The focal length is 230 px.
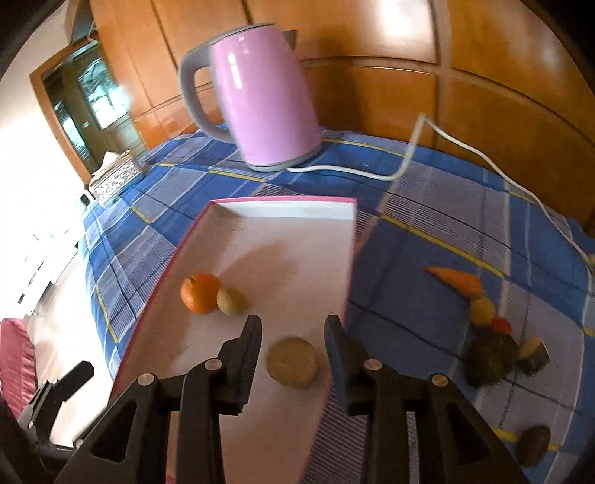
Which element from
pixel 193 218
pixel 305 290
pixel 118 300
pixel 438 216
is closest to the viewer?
pixel 305 290

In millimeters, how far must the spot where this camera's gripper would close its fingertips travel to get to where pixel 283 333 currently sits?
58

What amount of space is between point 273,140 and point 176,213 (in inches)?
7.83

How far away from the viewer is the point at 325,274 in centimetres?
20.8

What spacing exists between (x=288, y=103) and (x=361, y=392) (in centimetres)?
33.3

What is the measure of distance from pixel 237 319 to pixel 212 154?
43.0 centimetres

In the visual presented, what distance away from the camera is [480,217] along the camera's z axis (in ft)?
0.696

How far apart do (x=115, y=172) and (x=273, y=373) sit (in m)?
0.678

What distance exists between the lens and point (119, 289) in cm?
26.1

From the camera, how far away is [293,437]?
128mm

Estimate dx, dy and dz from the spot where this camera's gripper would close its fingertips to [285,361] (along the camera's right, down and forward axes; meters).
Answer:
(-0.006, 0.031, 0.012)

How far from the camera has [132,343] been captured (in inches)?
6.87

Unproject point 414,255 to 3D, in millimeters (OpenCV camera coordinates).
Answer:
(121, -4, 204)

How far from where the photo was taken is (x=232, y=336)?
188 millimetres

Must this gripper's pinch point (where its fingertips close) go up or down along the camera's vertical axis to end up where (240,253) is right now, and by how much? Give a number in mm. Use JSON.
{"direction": "up", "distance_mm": 43}

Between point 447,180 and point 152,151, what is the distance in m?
0.974

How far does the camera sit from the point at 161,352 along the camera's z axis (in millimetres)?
189

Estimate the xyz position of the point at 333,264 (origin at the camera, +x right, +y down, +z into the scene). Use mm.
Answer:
(38, 5, 211)

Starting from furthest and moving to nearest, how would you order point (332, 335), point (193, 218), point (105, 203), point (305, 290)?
point (105, 203), point (193, 218), point (305, 290), point (332, 335)

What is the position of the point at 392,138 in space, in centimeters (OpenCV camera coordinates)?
(19.0, -23.0, 36.0)

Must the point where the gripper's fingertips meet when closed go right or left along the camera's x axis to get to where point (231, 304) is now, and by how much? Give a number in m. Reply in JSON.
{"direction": "left", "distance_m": 0.054}

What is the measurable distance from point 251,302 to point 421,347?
0.507 feet

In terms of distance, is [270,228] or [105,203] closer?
[270,228]

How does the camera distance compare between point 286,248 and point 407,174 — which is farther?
point 407,174

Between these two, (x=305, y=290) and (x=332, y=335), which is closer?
(x=332, y=335)

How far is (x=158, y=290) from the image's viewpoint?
0.210 m

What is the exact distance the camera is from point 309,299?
0.641ft
